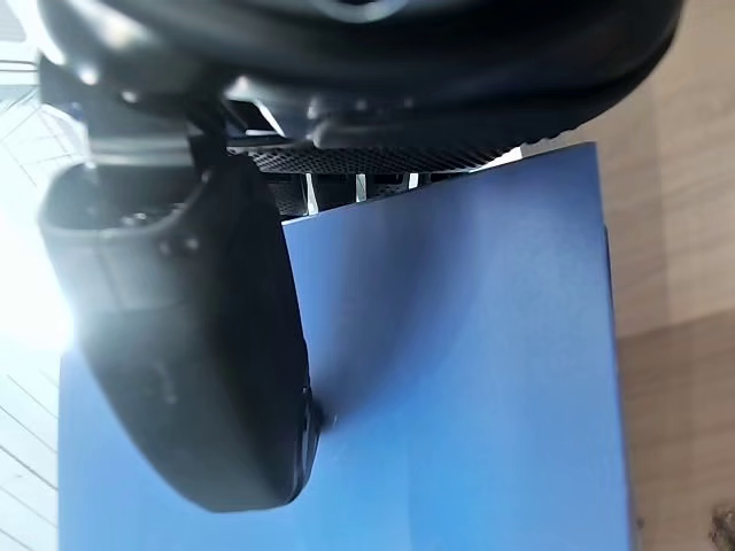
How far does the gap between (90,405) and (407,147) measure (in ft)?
0.443

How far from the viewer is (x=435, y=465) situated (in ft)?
0.301

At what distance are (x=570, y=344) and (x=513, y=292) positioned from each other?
0.060ft

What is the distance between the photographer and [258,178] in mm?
61

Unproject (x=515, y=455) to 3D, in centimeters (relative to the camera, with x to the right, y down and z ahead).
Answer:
(3.6, 4.5, 8.8)

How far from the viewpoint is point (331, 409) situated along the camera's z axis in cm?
9.6

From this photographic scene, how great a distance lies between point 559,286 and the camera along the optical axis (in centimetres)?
8.4

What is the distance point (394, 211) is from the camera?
95 mm

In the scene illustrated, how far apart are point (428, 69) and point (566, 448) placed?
89 millimetres

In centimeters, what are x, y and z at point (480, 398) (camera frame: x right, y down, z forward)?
(2.7, 3.1, 9.0)

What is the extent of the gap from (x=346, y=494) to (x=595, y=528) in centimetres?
6.5

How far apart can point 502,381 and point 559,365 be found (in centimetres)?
1.4

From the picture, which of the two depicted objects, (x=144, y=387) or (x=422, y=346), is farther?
(x=422, y=346)

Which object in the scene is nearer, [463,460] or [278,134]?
[278,134]

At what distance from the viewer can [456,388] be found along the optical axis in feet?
0.299

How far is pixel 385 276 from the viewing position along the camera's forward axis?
0.310ft

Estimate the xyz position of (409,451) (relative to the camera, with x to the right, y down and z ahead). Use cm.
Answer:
(0.9, 4.7, 9.4)

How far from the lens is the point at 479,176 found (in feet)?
0.292

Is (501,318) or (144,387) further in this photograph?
(501,318)

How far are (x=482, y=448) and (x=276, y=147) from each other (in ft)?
0.291

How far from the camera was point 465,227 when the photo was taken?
0.090 m
